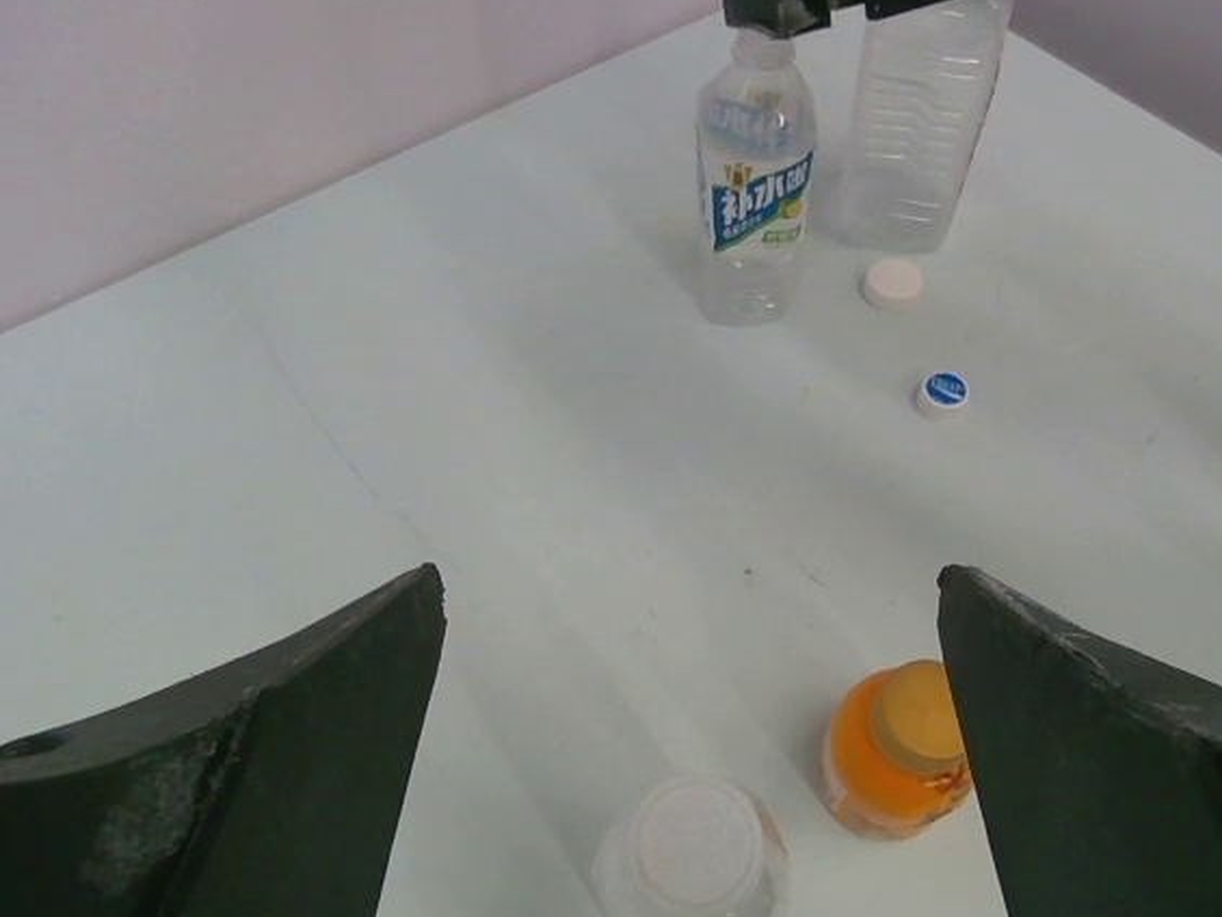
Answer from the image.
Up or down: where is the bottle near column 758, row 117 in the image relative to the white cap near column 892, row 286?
up
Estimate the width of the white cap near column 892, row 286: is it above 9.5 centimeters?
no
